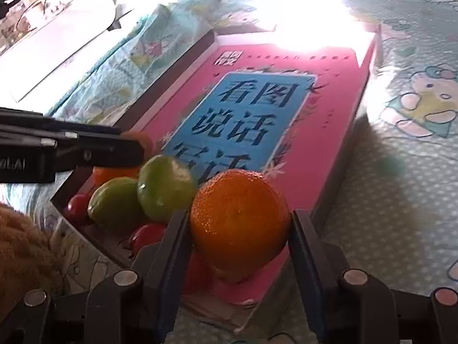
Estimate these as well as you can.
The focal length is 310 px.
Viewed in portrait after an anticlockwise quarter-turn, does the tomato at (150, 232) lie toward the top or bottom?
bottom

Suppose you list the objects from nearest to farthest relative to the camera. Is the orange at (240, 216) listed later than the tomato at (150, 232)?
no

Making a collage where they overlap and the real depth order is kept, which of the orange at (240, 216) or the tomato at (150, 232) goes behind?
the tomato

